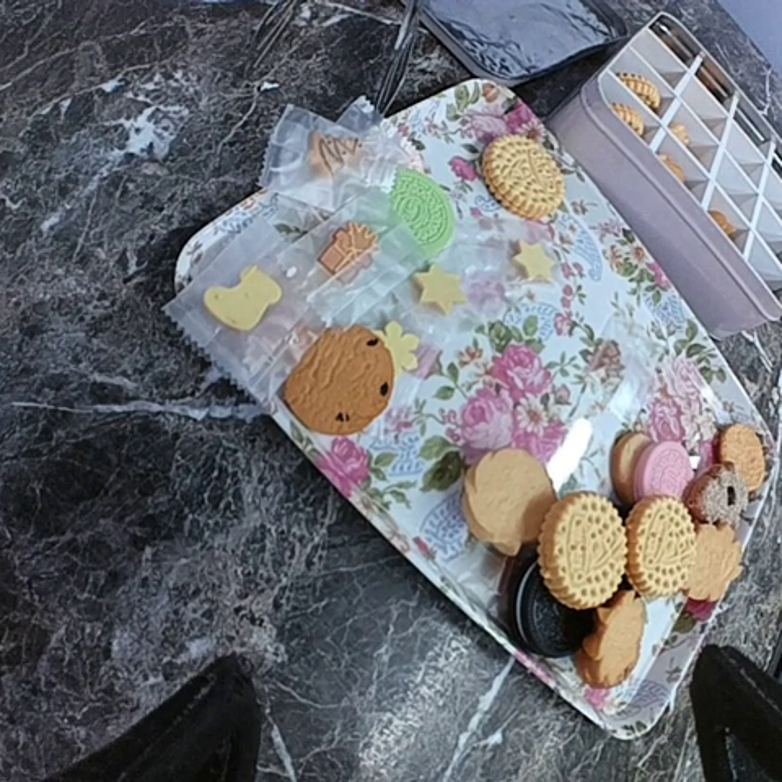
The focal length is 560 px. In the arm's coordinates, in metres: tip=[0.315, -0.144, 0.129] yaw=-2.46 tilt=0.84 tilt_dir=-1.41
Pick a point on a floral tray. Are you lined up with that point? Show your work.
Floral tray: pixel (585, 357)
Going straight down, the gripper lands at: (323, 619)
Offset right in the image ≈ 0.124 m
Offset up in the image ≈ 0.118 m
Image right, in the arm's axes = (cos(yaw), sin(yaw)) = (cos(-2.46), sin(-2.46)) = (-0.777, -0.630)
Image up, in the arm's axes = (-sin(yaw), cos(yaw)) = (0.630, -0.777)
Move = offset right · image right + offset up · image up = 0.124 · (-0.777, -0.630) + 0.118 · (0.630, -0.777) = (-0.022, -0.170) m
Target = tip + move = (0.315, -0.144) + (-0.022, -0.170) = (0.293, -0.314) m
Distance to move = √((-0.022)² + (-0.170)²) = 0.171 m
Lined up (within 0.02 m)? 0.171 ≥ 0.02, so no
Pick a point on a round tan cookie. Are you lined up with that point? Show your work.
Round tan cookie: pixel (582, 549)
Going straight down, the gripper lands at: (323, 619)
Offset right in the image ≈ 0.095 m
Offset up in the image ≈ 0.026 m
Image right, in the arm's axes = (cos(yaw), sin(yaw)) = (cos(-2.46), sin(-2.46)) = (-0.777, -0.630)
Image up, in the arm's axes = (-sin(yaw), cos(yaw)) = (0.630, -0.777)
Move = offset right · image right + offset up · image up = 0.095 · (-0.777, -0.630) + 0.026 · (0.630, -0.777) = (-0.057, -0.080) m
Target = tip + move = (0.315, -0.144) + (-0.057, -0.080) = (0.258, -0.224) m
Distance to move = √((-0.057)² + (-0.080)²) = 0.098 m
Lined up (within 0.02 m)? 0.098 ≥ 0.02, so no
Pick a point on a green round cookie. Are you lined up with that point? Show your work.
Green round cookie: pixel (422, 204)
Going straight down, the gripper lands at: (323, 619)
Offset right in the image ≈ 0.031 m
Offset up in the image ≈ 0.172 m
Image right, in the arm's axes = (cos(yaw), sin(yaw)) = (cos(-2.46), sin(-2.46)) = (-0.777, -0.630)
Image up, in the arm's axes = (-sin(yaw), cos(yaw)) = (0.630, -0.777)
Move = offset right · image right + offset up · image up = 0.031 · (-0.777, -0.630) + 0.172 · (0.630, -0.777) = (0.084, -0.153) m
Target = tip + move = (0.315, -0.144) + (0.084, -0.153) = (0.399, -0.297) m
Distance to move = √(0.084² + (-0.153)²) = 0.175 m
Lined up (within 0.02 m)? 0.175 ≥ 0.02, so no
